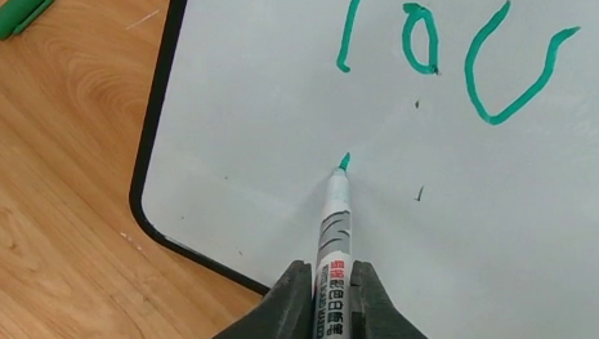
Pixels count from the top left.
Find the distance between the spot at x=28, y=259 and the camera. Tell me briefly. The distance between the lens and the spot at x=28, y=259 is 27.0 centimetres.
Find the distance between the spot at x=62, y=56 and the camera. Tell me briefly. The distance between the lens and the spot at x=62, y=56 is 31.3 centimetres.
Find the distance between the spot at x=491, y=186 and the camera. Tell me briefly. The distance between the lens and the spot at x=491, y=186 is 19.1 centimetres.
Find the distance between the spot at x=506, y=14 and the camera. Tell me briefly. The distance between the lens and the spot at x=506, y=14 is 16.4 centimetres.
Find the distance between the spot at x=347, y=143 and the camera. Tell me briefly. The distance between the lens and the spot at x=347, y=143 is 20.1 centimetres.
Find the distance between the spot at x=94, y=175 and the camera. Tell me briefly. The distance between the lens and the spot at x=94, y=175 is 28.9 centimetres.
